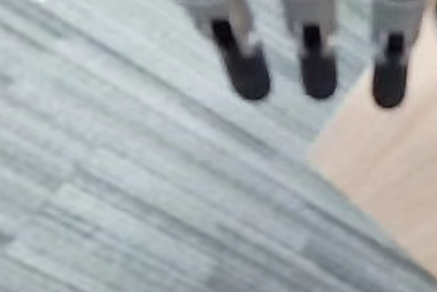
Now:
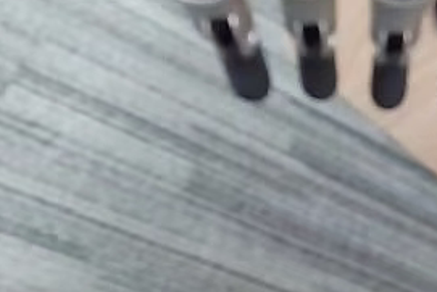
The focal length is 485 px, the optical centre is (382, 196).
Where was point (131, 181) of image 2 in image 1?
[157, 274]
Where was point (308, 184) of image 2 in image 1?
[318, 284]
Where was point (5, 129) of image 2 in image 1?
[53, 222]
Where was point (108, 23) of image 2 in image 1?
[156, 133]
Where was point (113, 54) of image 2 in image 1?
[156, 159]
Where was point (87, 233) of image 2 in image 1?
out of view
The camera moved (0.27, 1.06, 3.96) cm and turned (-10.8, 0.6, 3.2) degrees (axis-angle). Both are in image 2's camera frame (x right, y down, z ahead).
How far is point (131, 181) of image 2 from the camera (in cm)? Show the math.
In image 1: (157, 274)
Lens distortion: small
With the camera's turn undone = (157, 274) rotated by (10.8, -0.6, -3.2) degrees = (156, 195)
Disparity in x = 156 - 131 = 25 px
Pixels from centre = 156 - 382 = -226 px
Depth = (focal length · move right - pixels from centre · move ahead) / disparity = (485 · 0.27 - (-226) · 3.96) / 25 = (130.95 - (-894.96)) / 25 = 1025.91 / 25 = 41.0 cm
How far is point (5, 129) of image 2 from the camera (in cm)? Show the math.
In image 1: (53, 222)
Lens distortion: small
With the camera's turn undone = (53, 222) rotated by (10.8, -0.6, -3.2) degrees = (44, 149)
Disparity in x = 44 - 5 = 39 px
Pixels from centre = 44 - 382 = -338 px
Depth = (focal length · move right - pixels from centre · move ahead) / disparity = (485 · 0.27 - (-338) · 3.96) / 39 = (130.95 - (-1338.48)) / 39 = 1469.43 / 39 = 37.7 cm
